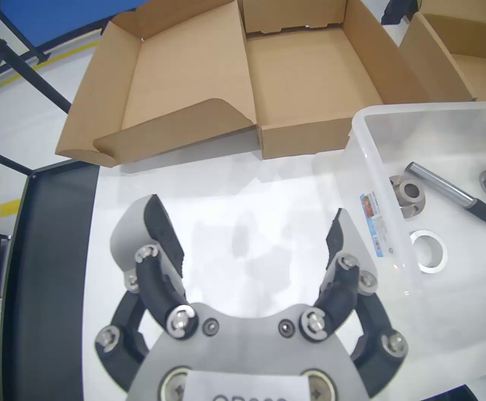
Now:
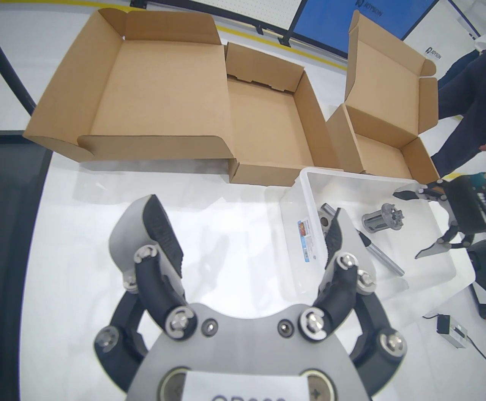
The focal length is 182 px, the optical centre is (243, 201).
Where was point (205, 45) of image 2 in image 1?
[217, 9]
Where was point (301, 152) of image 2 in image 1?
[363, 95]
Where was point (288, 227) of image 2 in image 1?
[350, 204]
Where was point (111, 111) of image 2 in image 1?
[134, 112]
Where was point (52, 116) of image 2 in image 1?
[81, 130]
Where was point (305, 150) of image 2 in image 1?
[371, 92]
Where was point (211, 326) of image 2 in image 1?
on the gripper
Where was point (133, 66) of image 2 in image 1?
[150, 61]
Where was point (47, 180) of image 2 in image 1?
[98, 189]
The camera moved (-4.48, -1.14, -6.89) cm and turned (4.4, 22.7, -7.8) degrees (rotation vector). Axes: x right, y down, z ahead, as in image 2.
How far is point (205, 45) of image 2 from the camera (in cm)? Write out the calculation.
Same point in image 1: (217, 9)
Lens distortion: too large to triangulate
Depth ≈ 37.5 cm
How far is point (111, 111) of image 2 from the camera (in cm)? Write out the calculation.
Same point in image 1: (134, 112)
Lens distortion: too large to triangulate
Depth ≈ 28.0 cm
